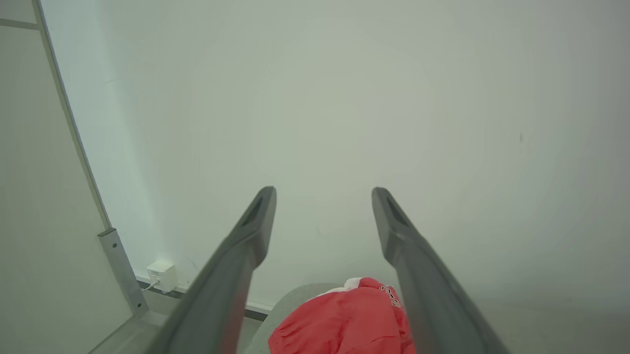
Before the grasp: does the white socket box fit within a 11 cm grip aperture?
Yes.
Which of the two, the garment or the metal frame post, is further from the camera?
It would be the metal frame post.
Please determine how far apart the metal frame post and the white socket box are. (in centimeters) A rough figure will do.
I'd say 13 cm.
